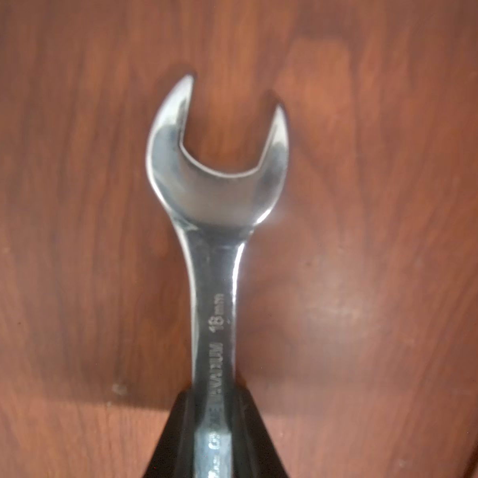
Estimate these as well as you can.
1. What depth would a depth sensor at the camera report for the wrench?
Roughly 7 centimetres.
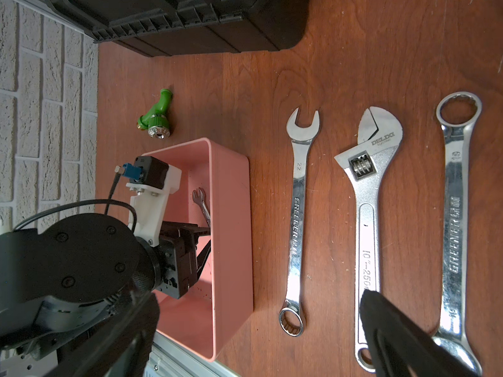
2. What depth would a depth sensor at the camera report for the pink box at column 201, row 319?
Roughly 30 centimetres.
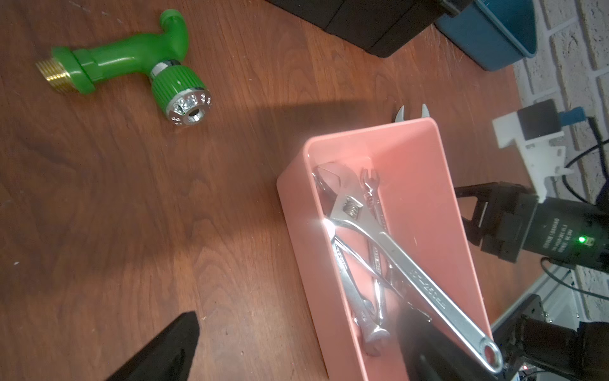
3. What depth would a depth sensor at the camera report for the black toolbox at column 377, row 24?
Roughly 25 centimetres.
